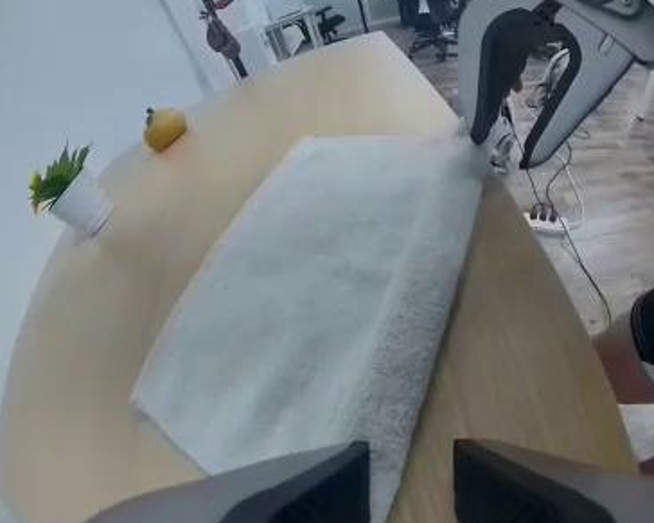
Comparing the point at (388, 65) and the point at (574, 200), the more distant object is the point at (574, 200).
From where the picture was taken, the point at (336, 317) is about 156 mm away.
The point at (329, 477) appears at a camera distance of 65 mm.
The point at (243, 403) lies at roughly 149 mm from the camera.
